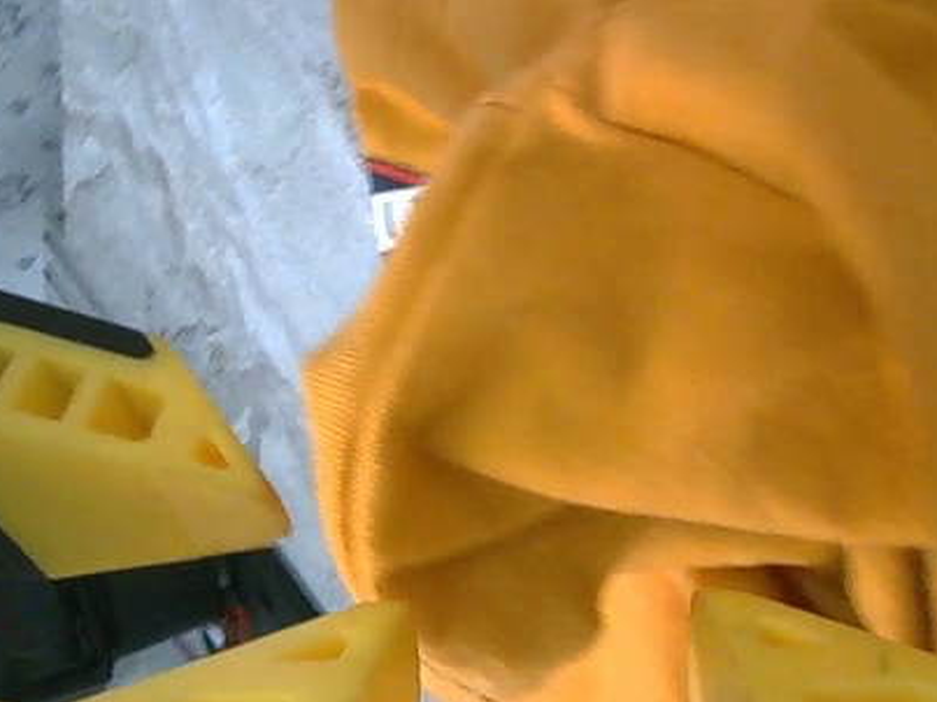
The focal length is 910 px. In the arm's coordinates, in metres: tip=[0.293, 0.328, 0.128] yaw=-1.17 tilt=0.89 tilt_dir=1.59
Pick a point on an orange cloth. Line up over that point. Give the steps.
Orange cloth: pixel (833, 80)
Going straight down, the gripper lands at: (727, 557)
Error right in the picture ≈ 0.007 m
Error up in the picture ≈ 0.058 m
Picture right, in the arm's axes = (cos(yaw), sin(yaw)) = (cos(-1.17), sin(-1.17)) = (0.390, -0.921)
Picture up, in the arm's axes = (-sin(yaw), cos(yaw)) = (0.921, 0.390)
Move = error right × picture right + error up × picture up = 0.007 × (0.390, -0.921) + 0.058 × (0.921, 0.390) = (0.056, 0.016) m
New position = tip + move = (0.293, 0.328) + (0.056, 0.016) = (0.349, 0.344) m
Distance to move = √(0.056² + 0.016²) = 0.058 m
Already lined up (within 0.02 m)? 0.058 ≥ 0.02, so no
